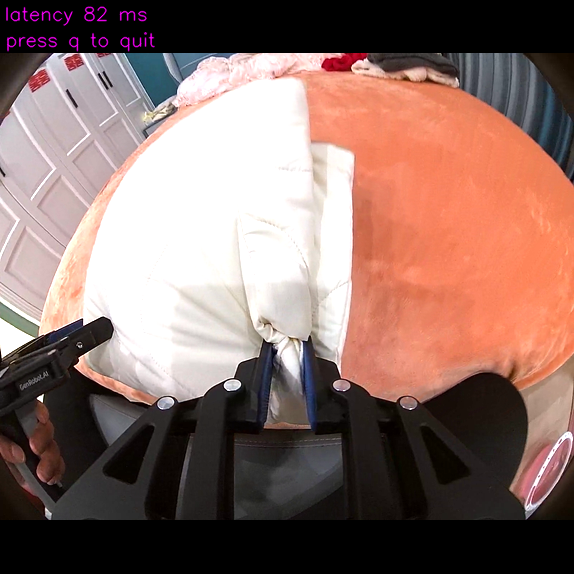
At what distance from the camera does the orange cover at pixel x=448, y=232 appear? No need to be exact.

0.18 m.

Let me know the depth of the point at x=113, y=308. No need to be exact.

0.12 m.

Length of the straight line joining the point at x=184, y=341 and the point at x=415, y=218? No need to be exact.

0.23 m.

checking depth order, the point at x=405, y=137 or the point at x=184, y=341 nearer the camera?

The point at x=184, y=341.

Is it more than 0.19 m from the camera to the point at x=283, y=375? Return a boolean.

False

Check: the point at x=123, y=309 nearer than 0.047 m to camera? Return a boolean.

False

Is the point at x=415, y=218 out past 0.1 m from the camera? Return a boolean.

True

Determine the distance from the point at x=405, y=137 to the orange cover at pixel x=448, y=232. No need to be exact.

0.23 m.

